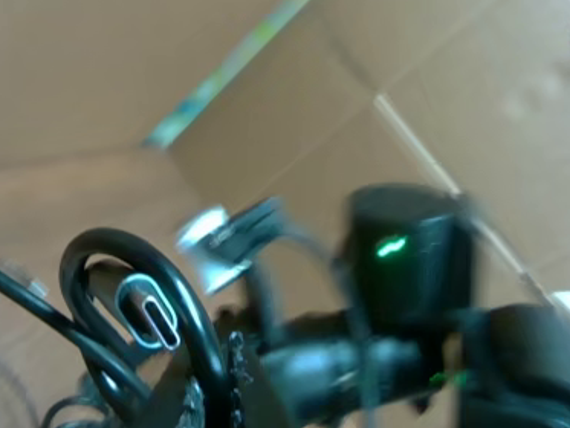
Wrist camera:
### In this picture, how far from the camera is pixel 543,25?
The camera is 76.9 centimeters from pixel 543,25.

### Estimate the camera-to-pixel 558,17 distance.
Its depth is about 75.9 centimeters.

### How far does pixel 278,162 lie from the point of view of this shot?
Maybe 99.0 centimeters.

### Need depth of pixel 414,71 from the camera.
Depth: 85.3 centimeters.

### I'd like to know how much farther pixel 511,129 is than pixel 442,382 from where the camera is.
51.9 centimeters more distance.

